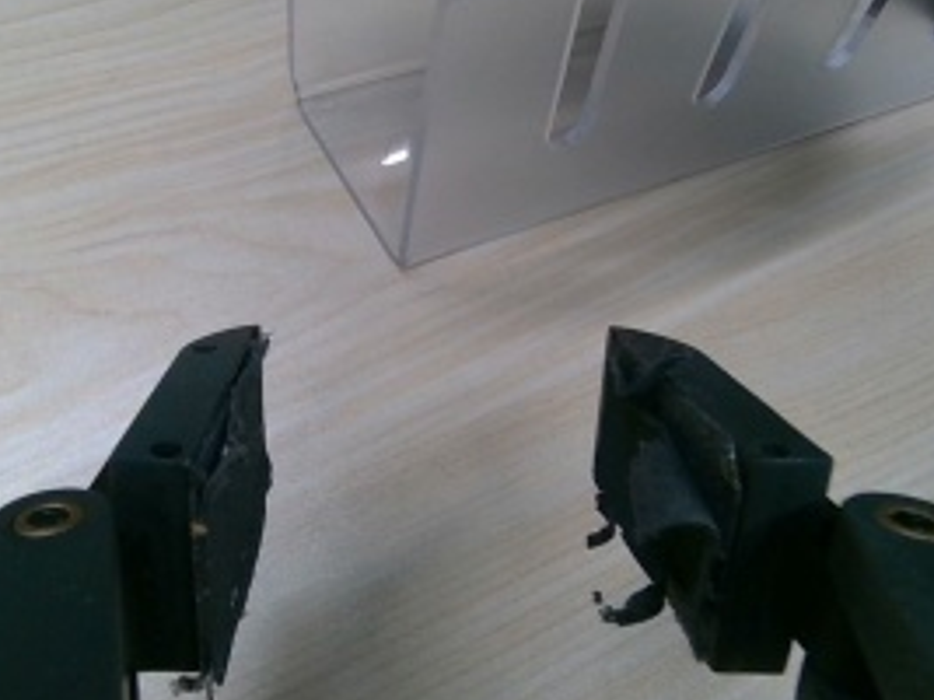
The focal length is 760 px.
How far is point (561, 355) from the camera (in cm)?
16.5
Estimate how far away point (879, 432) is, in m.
0.159
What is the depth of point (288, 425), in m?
0.151
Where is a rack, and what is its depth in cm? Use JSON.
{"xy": [610, 71], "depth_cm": 15.0}
